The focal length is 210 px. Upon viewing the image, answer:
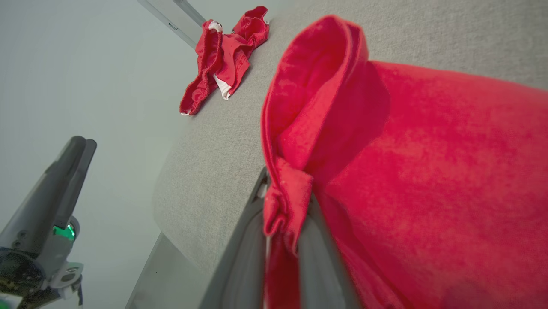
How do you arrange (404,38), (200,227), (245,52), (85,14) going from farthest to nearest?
(85,14) → (245,52) → (200,227) → (404,38)

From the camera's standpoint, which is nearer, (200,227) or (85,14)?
(200,227)

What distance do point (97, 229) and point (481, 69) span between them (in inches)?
39.78

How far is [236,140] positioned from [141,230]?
30.14 inches

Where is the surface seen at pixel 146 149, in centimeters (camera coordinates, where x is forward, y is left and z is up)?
(78.6, 47.5, 1.6)

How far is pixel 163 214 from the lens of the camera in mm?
372

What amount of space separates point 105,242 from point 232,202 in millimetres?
792

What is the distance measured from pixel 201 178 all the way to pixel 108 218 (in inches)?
26.52

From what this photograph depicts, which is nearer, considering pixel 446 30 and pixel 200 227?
pixel 446 30

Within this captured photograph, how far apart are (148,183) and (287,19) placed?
0.762m

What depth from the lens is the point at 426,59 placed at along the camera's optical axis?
0.499 feet

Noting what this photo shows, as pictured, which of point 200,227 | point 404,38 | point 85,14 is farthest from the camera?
point 85,14

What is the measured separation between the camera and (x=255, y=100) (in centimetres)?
29.3

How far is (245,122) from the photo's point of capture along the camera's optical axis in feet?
0.954

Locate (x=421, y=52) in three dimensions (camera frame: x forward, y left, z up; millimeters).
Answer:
(157, -114, 78)

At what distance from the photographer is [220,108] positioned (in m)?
0.366

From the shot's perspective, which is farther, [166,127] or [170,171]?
[166,127]

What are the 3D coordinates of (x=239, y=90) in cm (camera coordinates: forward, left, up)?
(34.1, 5.3, 10.2)

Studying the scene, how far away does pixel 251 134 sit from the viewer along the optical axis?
266 millimetres

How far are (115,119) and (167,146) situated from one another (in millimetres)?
189

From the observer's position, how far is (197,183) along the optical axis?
1.058 feet

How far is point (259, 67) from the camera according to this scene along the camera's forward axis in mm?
331

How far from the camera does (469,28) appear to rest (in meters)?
0.140
